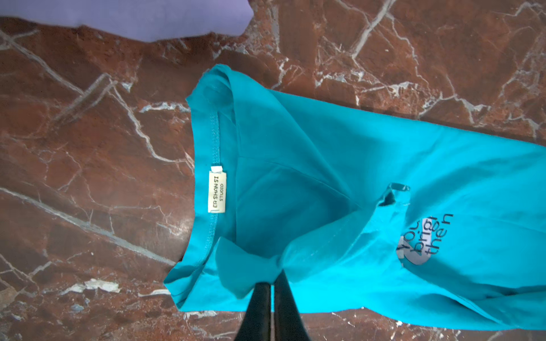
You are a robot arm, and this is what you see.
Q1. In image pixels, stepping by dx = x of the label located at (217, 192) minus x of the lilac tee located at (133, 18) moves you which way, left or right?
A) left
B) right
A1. B

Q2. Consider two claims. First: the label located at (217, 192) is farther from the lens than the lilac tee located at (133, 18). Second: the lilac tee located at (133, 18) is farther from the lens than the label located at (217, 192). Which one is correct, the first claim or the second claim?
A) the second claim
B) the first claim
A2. B

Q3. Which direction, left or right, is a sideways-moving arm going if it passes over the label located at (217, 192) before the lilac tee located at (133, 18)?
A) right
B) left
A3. B

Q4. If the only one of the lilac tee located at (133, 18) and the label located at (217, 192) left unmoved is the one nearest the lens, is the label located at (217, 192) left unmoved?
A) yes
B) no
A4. B

